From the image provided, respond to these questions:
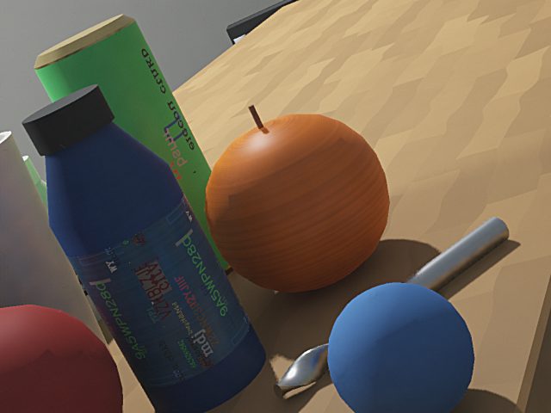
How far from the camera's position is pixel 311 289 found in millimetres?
390

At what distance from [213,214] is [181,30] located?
12.239 ft

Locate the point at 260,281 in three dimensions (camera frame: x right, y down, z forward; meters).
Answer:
(-0.006, 0.031, 0.386)

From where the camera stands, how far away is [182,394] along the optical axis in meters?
0.345

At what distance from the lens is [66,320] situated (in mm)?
330

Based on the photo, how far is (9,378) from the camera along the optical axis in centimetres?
30.3

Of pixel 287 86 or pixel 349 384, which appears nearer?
pixel 349 384

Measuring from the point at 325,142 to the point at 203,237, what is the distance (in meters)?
0.063

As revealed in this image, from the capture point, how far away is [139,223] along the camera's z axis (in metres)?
0.325

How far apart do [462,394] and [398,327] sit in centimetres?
2.9

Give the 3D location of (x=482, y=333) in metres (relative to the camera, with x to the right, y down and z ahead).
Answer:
(0.068, 0.042, 0.311)

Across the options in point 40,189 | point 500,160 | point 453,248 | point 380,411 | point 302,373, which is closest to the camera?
point 380,411

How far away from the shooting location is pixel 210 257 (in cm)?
34.8

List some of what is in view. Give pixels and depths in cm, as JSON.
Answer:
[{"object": "ball", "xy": [400, 352], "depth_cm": 25.6}]

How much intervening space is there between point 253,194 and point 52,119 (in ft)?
0.280

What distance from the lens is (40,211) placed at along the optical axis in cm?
40.5

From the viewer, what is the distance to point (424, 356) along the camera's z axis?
0.840ft

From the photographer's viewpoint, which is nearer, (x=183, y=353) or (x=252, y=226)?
(x=183, y=353)
